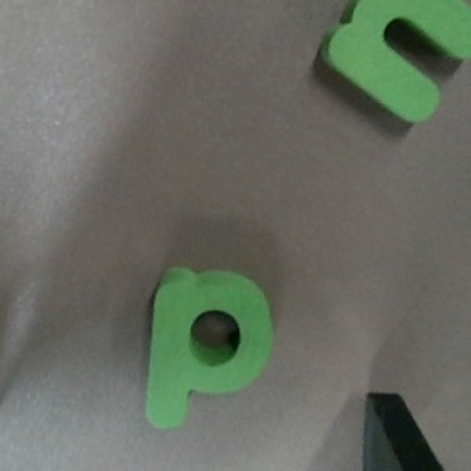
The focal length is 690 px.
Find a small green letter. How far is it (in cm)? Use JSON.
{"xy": [186, 366], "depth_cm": 14.0}
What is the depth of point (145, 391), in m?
0.149
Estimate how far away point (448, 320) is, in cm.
14.7
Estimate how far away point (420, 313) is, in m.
0.147
